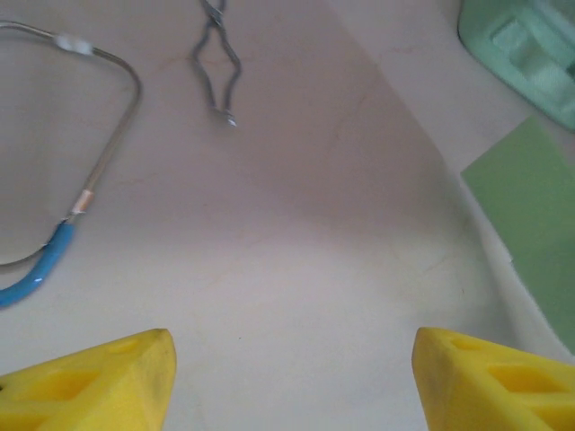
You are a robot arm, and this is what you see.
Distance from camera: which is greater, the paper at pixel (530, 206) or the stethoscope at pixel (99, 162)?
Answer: paper
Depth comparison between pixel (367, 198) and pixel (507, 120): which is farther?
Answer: pixel (507, 120)
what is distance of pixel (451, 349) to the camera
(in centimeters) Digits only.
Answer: 7.6
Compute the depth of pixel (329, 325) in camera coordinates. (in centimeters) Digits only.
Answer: 27.2
